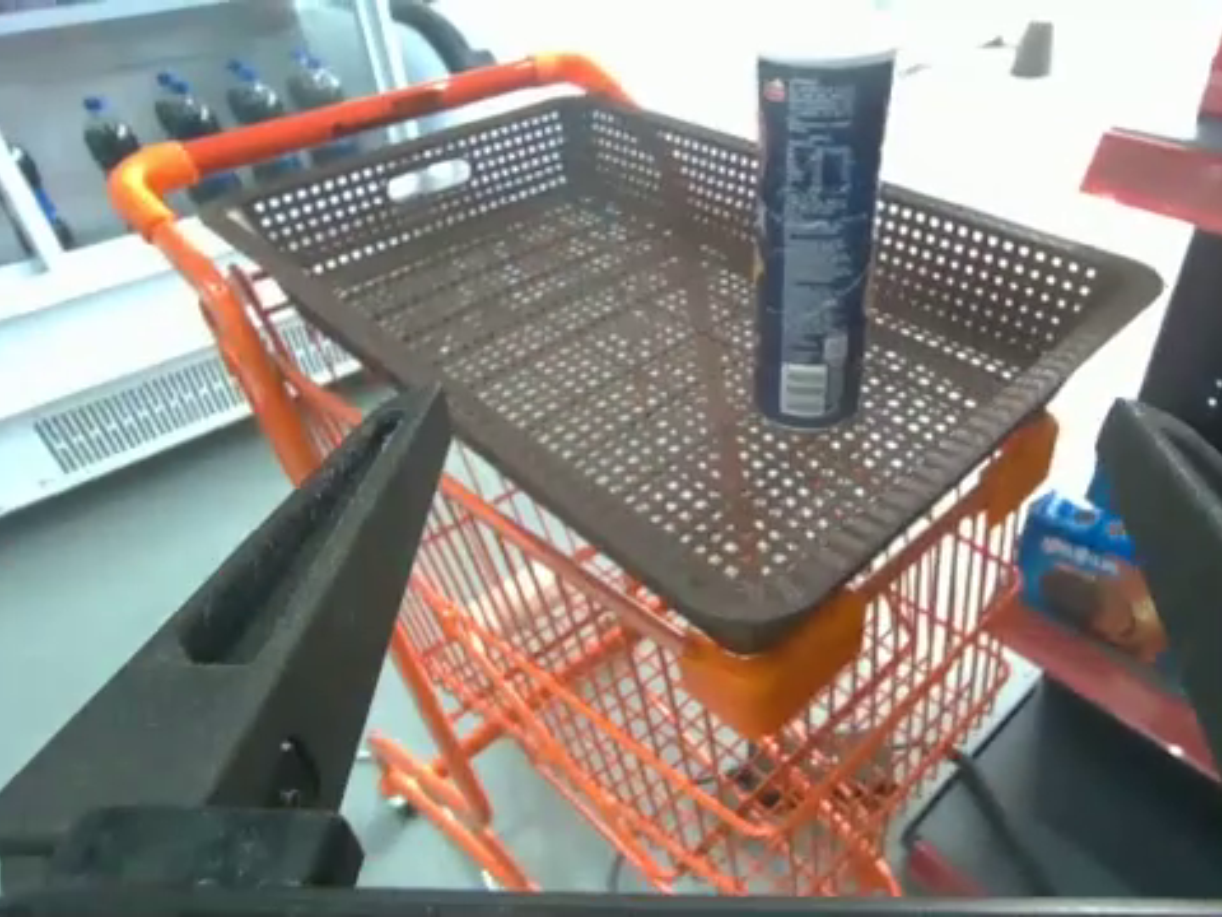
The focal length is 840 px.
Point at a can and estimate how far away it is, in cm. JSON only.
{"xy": [823, 92], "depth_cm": 37.1}
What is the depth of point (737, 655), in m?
0.32
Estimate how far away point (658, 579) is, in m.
0.32
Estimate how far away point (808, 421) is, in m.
0.49
